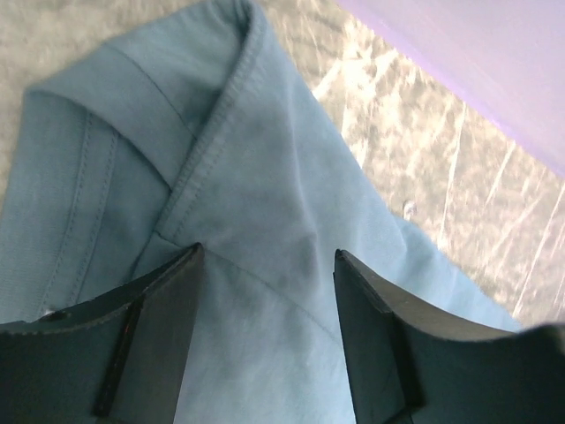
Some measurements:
Question: Is the cloth at (185,136) beyond where the jaws end up after a 6 centimeters advance along their pointing direction? Return a boolean.
Answer: false

Question: Verify: TCP axis passes within 2.4 centimeters of the cloth at (185,136). Return a boolean.
Answer: false

